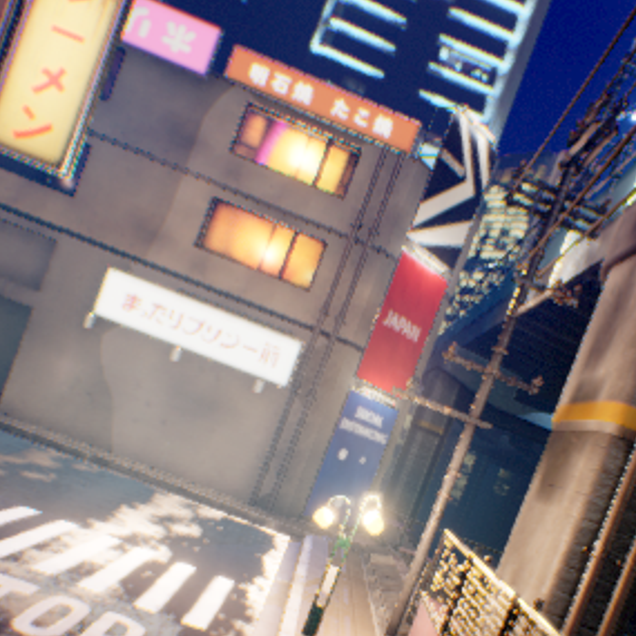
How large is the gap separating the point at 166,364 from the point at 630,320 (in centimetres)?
1475

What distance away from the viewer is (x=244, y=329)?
2241 cm

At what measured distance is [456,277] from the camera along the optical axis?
83.1ft

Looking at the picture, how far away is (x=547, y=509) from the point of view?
1160 centimetres

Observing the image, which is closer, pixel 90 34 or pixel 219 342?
pixel 90 34

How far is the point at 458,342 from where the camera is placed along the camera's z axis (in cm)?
3861

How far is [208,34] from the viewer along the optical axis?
78.0 feet

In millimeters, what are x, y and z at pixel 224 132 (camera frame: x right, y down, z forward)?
(-2686, -5239, 23566)

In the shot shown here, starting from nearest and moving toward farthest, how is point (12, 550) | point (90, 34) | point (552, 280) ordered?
point (12, 550) → point (90, 34) → point (552, 280)

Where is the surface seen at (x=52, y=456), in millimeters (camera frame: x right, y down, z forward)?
(-6934, 3786, 19135)

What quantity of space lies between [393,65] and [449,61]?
3.87 meters

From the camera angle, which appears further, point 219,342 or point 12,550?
point 219,342

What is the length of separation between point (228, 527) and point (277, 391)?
18.1ft

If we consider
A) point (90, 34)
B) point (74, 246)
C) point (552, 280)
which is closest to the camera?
point (90, 34)

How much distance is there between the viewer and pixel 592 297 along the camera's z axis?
20833 mm

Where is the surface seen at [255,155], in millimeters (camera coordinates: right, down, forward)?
(-1808, -4731, 24046)

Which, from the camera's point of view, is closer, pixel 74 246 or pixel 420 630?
pixel 420 630

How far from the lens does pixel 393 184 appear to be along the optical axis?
22.9 m

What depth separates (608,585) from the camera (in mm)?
10272

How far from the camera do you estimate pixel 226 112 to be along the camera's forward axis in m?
23.7

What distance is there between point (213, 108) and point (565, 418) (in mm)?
15513

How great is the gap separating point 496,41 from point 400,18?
6761mm

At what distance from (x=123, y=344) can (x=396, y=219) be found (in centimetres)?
917
